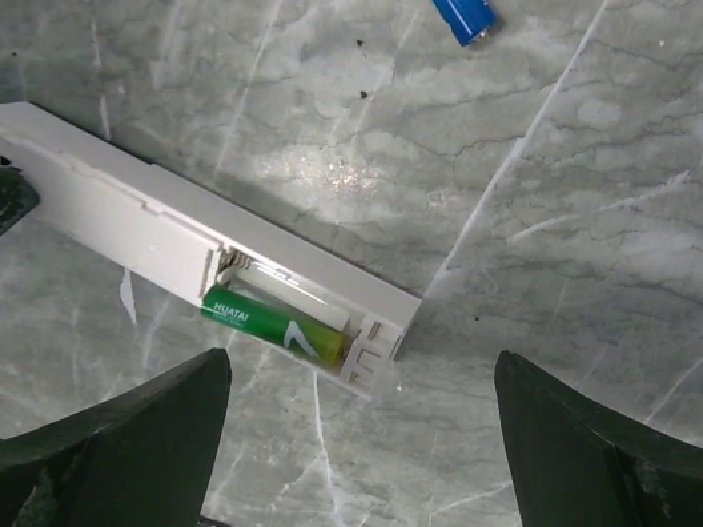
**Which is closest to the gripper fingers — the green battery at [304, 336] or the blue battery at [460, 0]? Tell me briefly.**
The green battery.

